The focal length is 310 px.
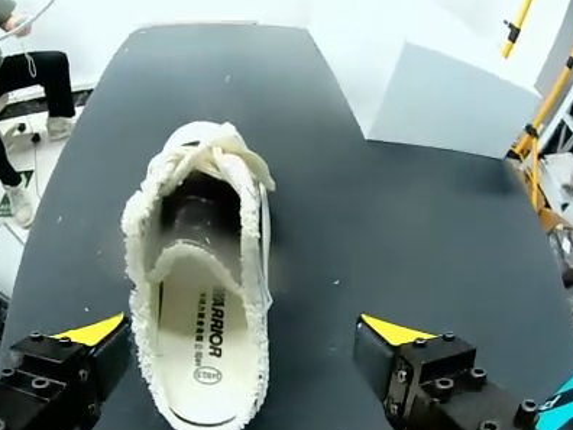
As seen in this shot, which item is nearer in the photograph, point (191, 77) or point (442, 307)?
point (442, 307)

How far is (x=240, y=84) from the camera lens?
16.11 inches

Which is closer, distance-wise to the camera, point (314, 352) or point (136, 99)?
point (314, 352)

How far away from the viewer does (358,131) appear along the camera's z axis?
38.7 cm

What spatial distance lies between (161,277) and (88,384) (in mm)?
96

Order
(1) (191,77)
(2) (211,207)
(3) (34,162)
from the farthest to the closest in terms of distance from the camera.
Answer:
(3) (34,162)
(1) (191,77)
(2) (211,207)

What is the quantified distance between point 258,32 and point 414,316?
1.870 ft

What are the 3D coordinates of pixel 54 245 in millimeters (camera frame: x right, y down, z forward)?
(-212, 29, 222)

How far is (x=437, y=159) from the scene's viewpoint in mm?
386

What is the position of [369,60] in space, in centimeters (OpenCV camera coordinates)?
(11.1, -19.5, 34.4)

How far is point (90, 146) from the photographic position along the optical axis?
299 millimetres

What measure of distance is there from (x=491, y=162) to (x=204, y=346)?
1.604ft

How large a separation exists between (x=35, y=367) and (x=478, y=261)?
1.241ft

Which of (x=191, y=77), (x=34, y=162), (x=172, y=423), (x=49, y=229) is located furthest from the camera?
(x=34, y=162)

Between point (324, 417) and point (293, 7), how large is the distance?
154.9 centimetres

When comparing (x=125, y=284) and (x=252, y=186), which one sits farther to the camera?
(x=125, y=284)

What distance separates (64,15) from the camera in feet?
3.169

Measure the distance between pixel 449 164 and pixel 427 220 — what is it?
128 mm

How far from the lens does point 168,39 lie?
19.16 inches

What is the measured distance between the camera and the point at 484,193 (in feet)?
1.210

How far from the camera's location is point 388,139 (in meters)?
0.380

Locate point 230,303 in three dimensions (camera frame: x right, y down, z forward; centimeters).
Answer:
(-3.8, 6.1, 20.3)

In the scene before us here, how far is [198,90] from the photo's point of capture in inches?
15.24
